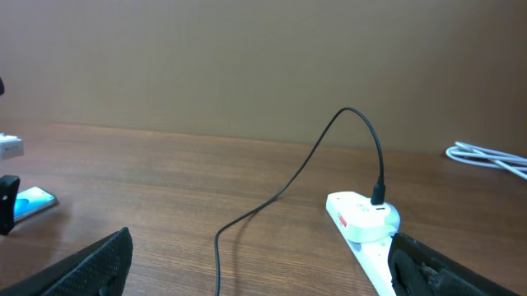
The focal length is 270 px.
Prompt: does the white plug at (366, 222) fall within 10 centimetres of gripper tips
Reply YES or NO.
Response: NO

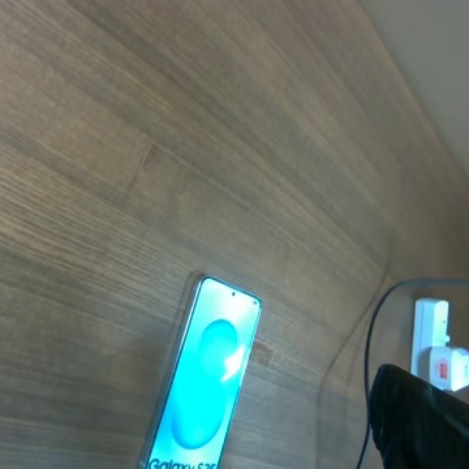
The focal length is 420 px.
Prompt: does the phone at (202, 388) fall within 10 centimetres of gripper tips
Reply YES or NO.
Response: NO

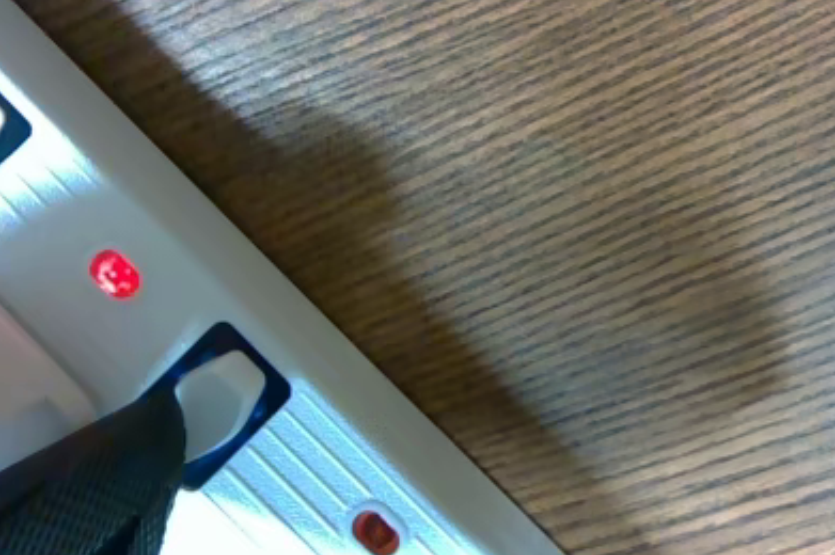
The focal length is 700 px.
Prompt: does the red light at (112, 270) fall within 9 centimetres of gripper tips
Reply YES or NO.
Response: YES

